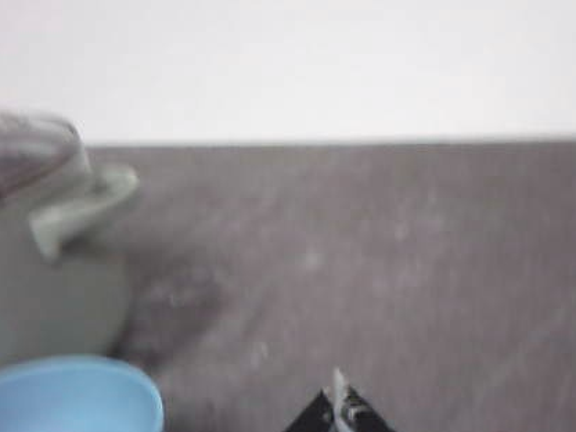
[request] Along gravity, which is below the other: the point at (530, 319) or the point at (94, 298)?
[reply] the point at (530, 319)
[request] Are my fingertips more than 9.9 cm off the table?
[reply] yes
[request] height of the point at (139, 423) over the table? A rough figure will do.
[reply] 4 cm
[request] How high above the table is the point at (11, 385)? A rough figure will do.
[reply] 5 cm
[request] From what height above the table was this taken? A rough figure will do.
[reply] 23 cm
